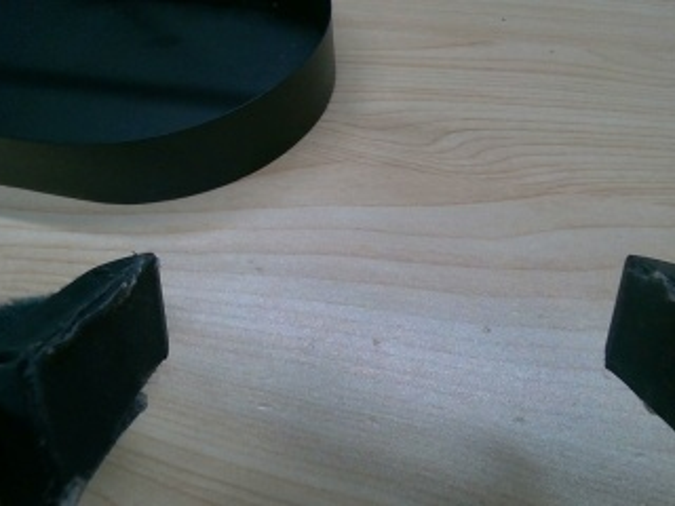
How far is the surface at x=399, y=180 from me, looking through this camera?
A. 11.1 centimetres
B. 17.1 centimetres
B
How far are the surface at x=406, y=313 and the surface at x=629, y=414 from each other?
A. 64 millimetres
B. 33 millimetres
A
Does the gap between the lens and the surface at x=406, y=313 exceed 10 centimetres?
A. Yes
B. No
A
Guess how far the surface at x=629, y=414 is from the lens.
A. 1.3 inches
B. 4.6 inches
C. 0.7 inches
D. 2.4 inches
B
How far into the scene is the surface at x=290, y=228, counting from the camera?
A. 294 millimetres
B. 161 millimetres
B
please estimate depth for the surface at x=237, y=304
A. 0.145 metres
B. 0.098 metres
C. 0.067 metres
A
